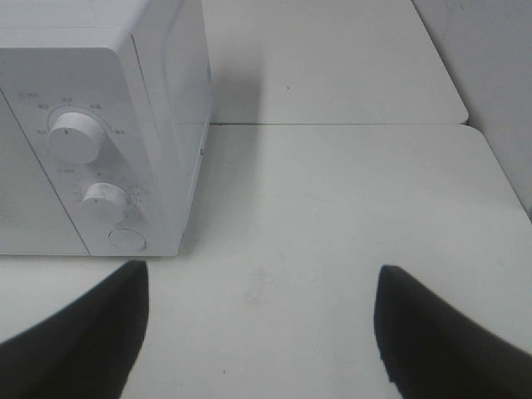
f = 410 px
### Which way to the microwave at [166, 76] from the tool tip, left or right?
Left

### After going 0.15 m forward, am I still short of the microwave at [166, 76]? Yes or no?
Yes

